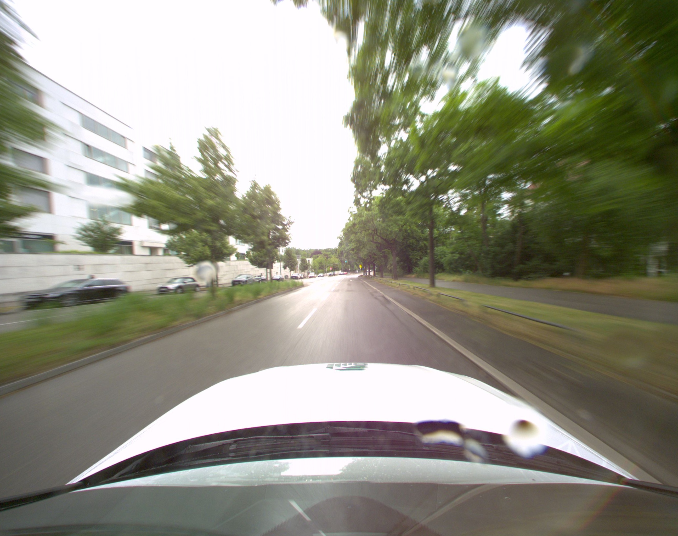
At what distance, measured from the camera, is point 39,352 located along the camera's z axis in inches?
170

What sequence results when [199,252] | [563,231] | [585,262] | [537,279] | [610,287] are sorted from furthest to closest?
[199,252], [537,279], [585,262], [563,231], [610,287]

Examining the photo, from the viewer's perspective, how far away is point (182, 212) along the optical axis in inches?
362

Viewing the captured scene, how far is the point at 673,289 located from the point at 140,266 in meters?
35.9

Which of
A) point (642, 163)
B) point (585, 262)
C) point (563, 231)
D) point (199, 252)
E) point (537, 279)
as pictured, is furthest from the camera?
point (199, 252)

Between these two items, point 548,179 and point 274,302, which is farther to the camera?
point 274,302

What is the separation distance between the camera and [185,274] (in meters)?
33.5

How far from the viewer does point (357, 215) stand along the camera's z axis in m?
28.6

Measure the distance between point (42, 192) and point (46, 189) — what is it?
0.10 m

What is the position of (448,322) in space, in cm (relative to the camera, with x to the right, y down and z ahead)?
(277, 146, 668)

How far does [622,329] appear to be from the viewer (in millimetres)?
4196

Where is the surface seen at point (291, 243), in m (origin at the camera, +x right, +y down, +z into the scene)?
(-3.91, -1.71, 19.03)

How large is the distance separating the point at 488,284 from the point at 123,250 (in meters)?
38.0

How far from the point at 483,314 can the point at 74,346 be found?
906 cm

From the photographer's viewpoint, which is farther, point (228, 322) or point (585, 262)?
point (585, 262)

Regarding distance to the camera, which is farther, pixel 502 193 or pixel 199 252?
pixel 199 252

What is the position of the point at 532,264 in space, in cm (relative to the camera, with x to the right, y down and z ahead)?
(1159, -10, 1561)

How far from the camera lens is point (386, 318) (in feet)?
25.7

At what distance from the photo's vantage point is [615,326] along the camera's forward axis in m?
4.38

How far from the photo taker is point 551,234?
493 inches

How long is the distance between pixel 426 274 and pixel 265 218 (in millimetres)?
23005

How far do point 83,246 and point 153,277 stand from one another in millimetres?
6552

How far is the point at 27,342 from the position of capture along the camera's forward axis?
15.6 feet
